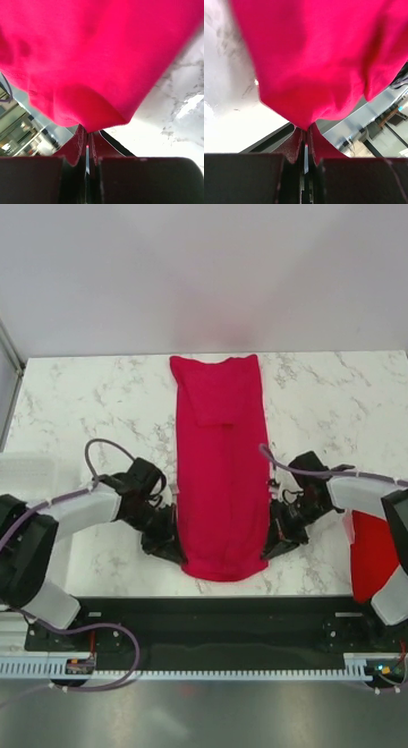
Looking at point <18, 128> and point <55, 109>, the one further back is point <18, 128>.
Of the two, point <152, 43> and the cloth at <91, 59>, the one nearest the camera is point <152, 43>.
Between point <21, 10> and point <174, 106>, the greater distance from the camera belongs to point <21, 10>.
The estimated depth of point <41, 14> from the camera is 4.6 inches.
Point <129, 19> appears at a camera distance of 3.2 inches.
